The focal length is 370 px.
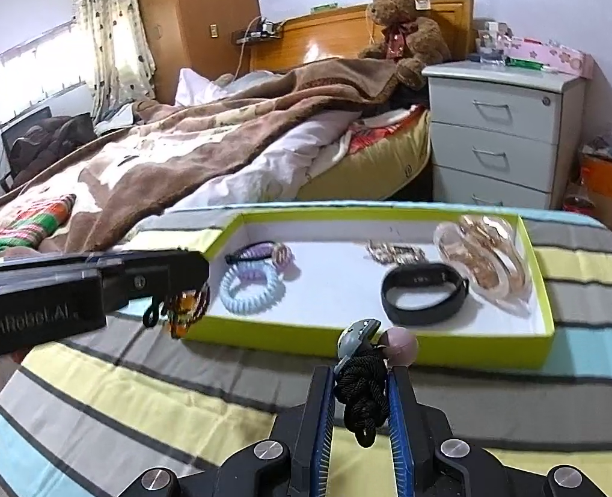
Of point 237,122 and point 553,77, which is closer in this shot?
point 553,77

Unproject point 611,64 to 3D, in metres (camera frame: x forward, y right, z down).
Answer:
(0.797, 0.968, -0.661)

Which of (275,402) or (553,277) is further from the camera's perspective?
(553,277)

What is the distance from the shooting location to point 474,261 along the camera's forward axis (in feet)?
0.880

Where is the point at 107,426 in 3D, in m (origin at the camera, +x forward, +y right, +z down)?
(0.220, -0.150, 0.123)

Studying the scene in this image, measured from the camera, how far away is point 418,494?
58 mm

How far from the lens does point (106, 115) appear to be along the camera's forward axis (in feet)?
7.559

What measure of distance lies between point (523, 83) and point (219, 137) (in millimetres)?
873

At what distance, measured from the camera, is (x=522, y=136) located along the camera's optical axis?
0.806 meters

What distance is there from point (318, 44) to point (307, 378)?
1867mm

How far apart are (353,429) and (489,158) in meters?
0.992

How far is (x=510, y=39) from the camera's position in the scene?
94.7cm

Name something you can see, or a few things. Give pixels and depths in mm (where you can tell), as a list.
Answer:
- grey nightstand (504, 135): 844 mm
- striped cloth (480, 423): 174 mm
- tray (480, 354): 197 mm
- black hair tie (363, 393)
- grey bear charm (357, 336): 117 mm
- brown blanket (168, 165)

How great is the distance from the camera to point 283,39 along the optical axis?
186.9 centimetres

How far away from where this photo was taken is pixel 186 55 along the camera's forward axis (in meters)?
1.907

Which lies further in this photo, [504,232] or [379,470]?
[504,232]

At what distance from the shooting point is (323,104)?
0.908 m

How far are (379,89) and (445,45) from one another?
302 millimetres
